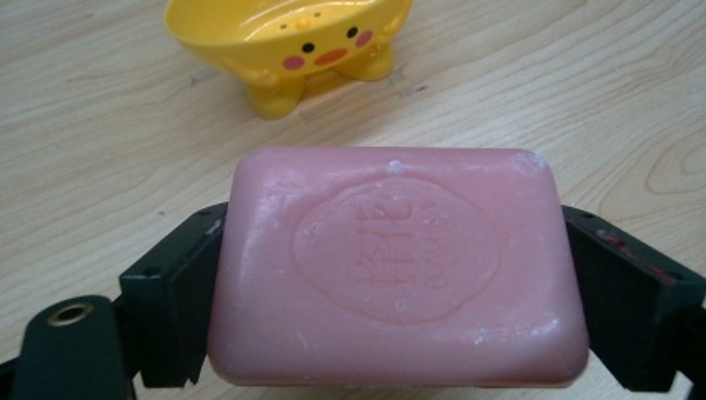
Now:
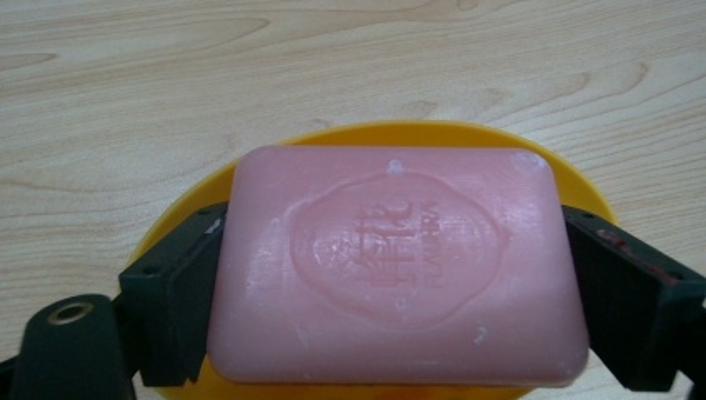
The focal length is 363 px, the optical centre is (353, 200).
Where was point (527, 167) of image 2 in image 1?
moved
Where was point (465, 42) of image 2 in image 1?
out of view
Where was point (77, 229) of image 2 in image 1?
[127, 90]
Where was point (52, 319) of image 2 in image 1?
on the gripper
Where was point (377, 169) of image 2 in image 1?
moved
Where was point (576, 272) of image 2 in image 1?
on the gripper
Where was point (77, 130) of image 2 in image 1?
[115, 45]
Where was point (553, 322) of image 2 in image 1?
moved
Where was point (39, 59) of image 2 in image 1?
[82, 18]
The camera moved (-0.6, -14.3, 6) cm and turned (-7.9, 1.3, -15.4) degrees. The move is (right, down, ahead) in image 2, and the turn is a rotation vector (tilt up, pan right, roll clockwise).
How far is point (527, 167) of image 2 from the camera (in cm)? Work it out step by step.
In image 1: it moved, so can't triangulate
Depth: about 8.3 cm
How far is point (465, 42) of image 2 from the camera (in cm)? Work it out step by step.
In image 1: out of view, so can't triangulate
Depth: about 18.5 cm
